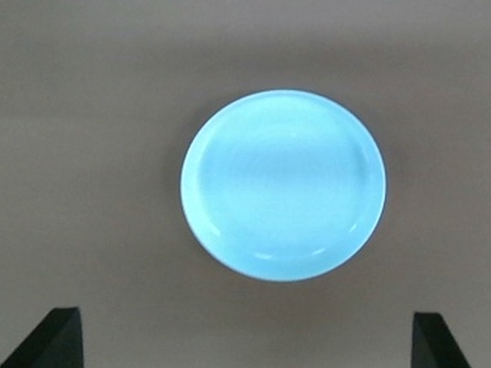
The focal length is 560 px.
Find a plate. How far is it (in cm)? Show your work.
Position in the image: (283, 173)
Edge pixels: (180, 185), (385, 185)
Apparent span = 385 - 180 = 205 px
Actual span ≈ 18.8 cm
Depth = focal length * actual span / apparent span = 560 * 18.8 / 205 = 51.4 cm
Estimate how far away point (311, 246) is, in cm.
54.0
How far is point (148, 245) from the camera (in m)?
0.54
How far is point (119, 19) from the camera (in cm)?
48.1
